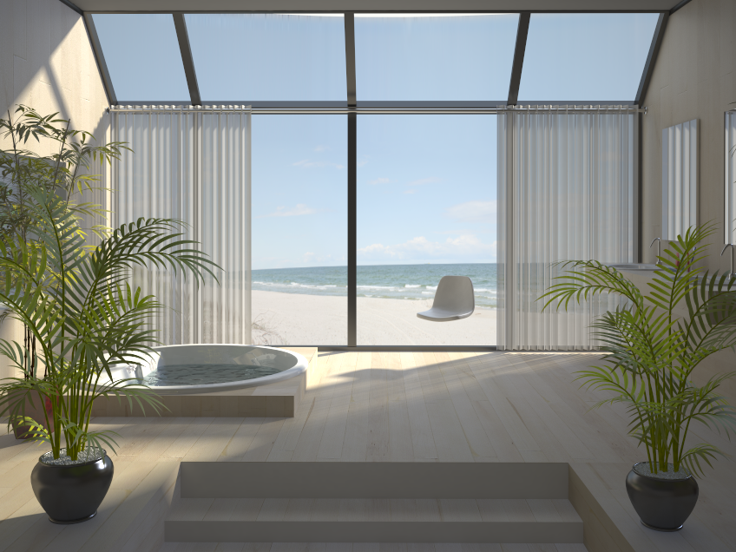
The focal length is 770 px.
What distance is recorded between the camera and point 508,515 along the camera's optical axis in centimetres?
350

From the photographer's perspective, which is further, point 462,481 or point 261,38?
point 261,38

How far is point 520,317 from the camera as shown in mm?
6533

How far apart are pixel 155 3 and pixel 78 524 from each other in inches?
158

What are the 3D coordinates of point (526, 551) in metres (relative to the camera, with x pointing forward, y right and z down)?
(3.36, 0.68, 1.17)

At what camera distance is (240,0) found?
5.54 metres

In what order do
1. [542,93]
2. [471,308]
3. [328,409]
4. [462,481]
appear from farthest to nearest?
1. [542,93]
2. [471,308]
3. [328,409]
4. [462,481]

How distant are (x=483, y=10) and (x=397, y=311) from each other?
37.9ft

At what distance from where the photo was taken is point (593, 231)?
6.51 metres

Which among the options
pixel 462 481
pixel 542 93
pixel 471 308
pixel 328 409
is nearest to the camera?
pixel 462 481

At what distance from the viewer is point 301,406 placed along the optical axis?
4.77 metres

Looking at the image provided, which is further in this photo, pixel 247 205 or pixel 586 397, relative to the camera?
pixel 247 205

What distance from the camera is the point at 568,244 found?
6.50 m

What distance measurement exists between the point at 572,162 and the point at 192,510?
14.1ft

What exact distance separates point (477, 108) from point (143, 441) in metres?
3.86

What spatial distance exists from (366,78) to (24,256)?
570 inches

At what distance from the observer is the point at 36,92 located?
5.13 m

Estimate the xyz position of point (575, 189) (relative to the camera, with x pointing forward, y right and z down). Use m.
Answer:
(6.43, 1.75, -0.73)

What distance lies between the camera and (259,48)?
16.2 m

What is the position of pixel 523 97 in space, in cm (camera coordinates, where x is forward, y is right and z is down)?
(1628, 336, -384)

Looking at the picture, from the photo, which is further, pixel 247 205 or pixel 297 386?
pixel 247 205

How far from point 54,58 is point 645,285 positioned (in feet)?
14.3

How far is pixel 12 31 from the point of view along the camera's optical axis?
4764 millimetres
